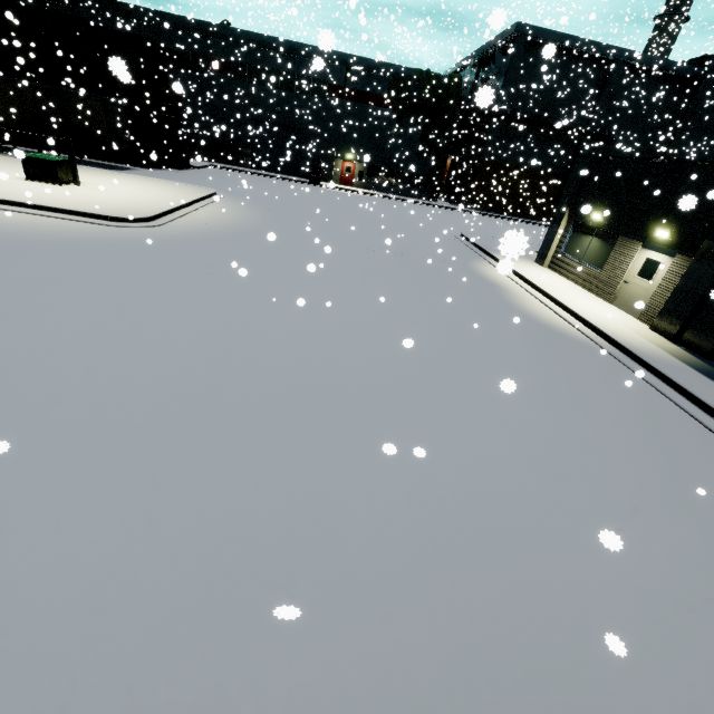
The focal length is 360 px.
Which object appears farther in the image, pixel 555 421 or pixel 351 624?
pixel 555 421

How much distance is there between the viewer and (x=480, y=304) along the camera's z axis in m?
12.0

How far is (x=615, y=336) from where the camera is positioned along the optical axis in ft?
34.7

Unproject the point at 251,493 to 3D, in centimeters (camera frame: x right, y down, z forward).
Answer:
(-126, 163, 425)

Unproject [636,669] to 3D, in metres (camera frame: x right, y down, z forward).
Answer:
(2.60, 2.92, 3.33)

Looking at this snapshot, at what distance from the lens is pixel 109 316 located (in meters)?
7.29

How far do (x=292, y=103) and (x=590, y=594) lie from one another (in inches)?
1645

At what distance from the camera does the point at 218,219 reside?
16297 millimetres

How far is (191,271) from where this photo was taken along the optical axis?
400 inches

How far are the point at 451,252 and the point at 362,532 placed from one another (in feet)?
55.8

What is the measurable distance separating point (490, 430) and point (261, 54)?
40.6 metres

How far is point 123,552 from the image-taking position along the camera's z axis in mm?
3455

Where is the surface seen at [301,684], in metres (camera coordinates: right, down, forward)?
(-0.44, 2.61, 2.85)

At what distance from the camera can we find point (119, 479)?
4.14 meters

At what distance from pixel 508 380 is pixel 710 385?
953cm

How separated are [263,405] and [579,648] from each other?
4717 mm

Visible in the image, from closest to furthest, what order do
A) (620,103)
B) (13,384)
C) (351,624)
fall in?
(351,624) → (13,384) → (620,103)

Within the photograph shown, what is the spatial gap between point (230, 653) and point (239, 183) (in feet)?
101

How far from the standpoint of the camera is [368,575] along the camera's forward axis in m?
3.67

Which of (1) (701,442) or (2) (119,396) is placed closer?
(2) (119,396)

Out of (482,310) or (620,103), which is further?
(620,103)

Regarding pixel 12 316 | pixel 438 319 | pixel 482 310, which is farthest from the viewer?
pixel 482 310

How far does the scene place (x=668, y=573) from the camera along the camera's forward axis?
14.0 ft
